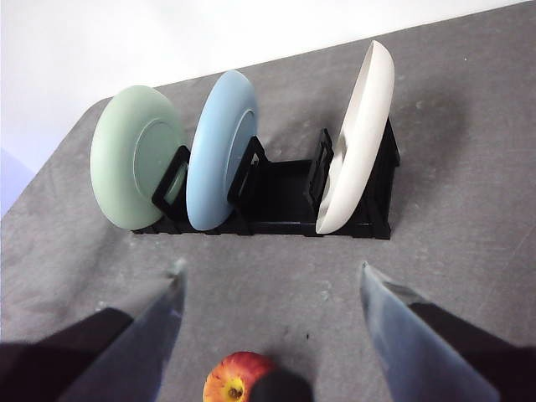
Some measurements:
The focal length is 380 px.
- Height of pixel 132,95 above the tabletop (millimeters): 179
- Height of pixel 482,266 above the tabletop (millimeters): 0
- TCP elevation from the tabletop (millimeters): 259
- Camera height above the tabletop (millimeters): 368
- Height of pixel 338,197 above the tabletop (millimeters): 121
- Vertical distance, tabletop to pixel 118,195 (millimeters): 115
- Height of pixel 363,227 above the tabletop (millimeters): 19
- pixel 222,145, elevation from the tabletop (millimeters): 150
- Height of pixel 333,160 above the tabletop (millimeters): 23
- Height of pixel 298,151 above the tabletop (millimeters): 0
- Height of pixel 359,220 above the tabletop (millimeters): 24
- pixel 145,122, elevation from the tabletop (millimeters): 146
